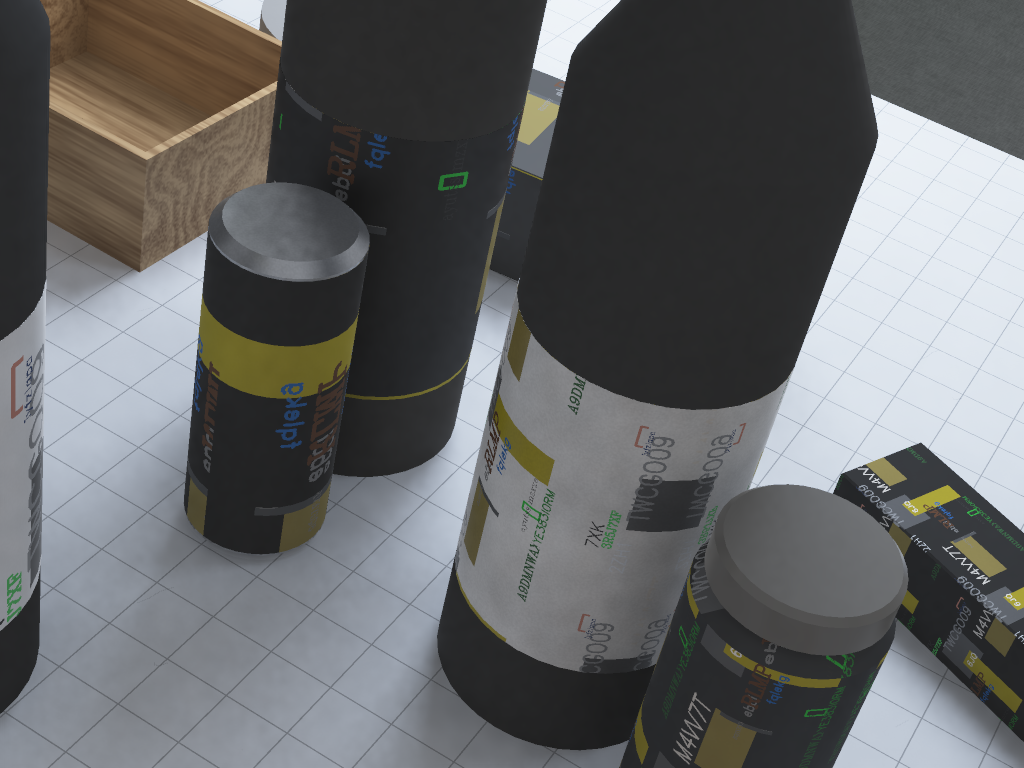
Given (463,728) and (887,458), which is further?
(887,458)

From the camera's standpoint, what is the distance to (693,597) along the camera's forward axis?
1.575ft

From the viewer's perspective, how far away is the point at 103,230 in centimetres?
74.6

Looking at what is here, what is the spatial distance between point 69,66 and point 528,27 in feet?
1.210

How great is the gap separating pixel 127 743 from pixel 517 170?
1.053 ft

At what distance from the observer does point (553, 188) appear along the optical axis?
1.581 ft

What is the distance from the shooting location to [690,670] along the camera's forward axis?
48.5 cm

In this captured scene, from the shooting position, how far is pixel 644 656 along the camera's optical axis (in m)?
0.563

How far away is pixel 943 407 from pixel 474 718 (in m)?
0.301

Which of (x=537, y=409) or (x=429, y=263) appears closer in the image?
(x=537, y=409)

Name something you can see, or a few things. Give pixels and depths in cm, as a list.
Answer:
- jar [773, 636]: 46.1 cm

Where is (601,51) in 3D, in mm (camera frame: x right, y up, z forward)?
(24, 89, 460)

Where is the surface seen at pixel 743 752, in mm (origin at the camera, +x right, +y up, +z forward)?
(66, -104, 486)

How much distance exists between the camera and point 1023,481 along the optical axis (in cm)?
74.9

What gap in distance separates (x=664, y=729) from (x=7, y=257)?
0.229m

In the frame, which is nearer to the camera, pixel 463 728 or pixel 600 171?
pixel 600 171

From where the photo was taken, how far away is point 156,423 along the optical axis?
675 mm

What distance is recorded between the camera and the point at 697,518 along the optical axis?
0.525 m
